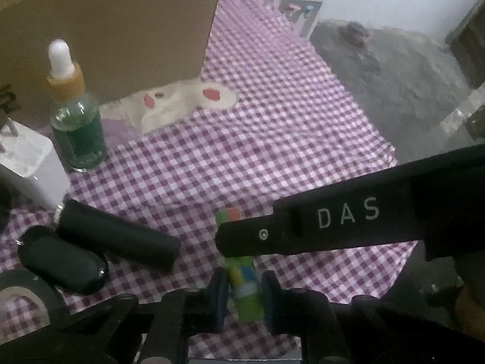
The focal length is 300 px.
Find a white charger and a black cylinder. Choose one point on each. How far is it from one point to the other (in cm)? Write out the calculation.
White charger: pixel (24, 158), depth ≈ 13.2 cm
Black cylinder: pixel (98, 230), depth ≈ 15.5 cm
Offset in the image plane ≈ 5.6 cm
Depth offset = 15.5 − 13.2 = 2.3 cm
Straight-line distance = √(offset in the image plane² + depth offset²) = √(5.6² + 2.3²) = 6.1 cm
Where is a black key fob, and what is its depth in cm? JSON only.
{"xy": [68, 267], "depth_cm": 14.6}
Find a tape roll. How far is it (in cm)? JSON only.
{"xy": [8, 285], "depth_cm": 13.1}
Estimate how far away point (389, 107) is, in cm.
111.8
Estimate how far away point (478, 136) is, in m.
1.24
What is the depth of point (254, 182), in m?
0.21
